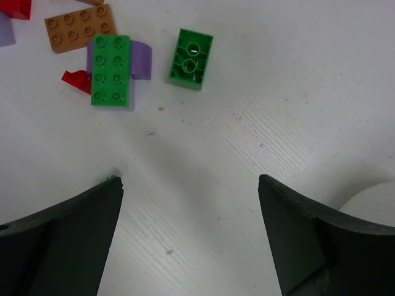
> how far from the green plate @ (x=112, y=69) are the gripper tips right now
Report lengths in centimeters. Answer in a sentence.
The green plate @ (x=112, y=69) is located 13.2 centimeters from the end effector's fingertips.
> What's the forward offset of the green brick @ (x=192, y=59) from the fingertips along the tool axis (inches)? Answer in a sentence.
In the gripper's forward direction, the gap from the tips to the green brick @ (x=192, y=59) measures 5.1 inches.
